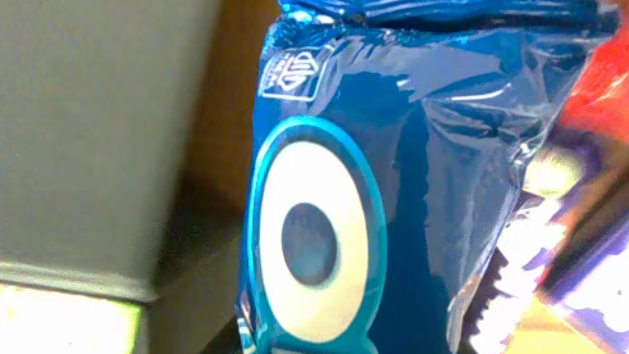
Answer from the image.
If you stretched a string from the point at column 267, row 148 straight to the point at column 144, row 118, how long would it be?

62 millimetres

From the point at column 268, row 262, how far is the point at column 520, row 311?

104 millimetres

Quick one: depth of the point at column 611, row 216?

133 millimetres

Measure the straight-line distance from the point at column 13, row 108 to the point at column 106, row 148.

35 millimetres

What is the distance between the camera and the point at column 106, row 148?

113 millimetres

